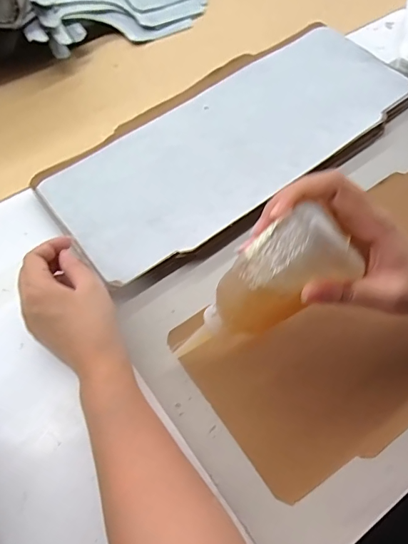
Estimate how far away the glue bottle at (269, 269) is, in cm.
28.8
